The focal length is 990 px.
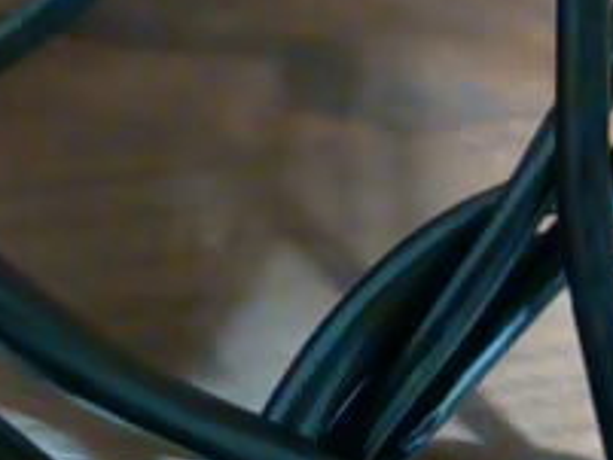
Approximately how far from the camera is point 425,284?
10.5cm

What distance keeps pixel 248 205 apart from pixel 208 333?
0.017 m

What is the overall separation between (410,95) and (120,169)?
1.48 inches

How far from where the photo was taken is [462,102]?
0.425 ft

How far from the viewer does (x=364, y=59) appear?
12.5 cm

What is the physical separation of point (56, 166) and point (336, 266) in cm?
3.7

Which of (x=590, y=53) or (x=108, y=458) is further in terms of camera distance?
(x=108, y=458)

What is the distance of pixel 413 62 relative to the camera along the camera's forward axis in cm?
12.7

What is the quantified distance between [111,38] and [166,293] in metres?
0.031

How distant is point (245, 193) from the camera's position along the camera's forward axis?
12.2cm

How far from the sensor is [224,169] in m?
0.121

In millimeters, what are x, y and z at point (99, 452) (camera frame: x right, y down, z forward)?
(-26, 28, 120)

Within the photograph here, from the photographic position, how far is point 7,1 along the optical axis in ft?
0.367

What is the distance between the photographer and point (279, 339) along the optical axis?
126mm

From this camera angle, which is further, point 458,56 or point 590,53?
point 458,56

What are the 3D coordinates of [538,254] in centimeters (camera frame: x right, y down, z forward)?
(2.3, 0.3, 10.0)

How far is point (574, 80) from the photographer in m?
0.092

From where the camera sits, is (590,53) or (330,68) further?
(330,68)

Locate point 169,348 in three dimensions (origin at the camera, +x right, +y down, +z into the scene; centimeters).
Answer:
(-1.7, 1.5, 12.2)

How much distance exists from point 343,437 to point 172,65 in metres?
0.048
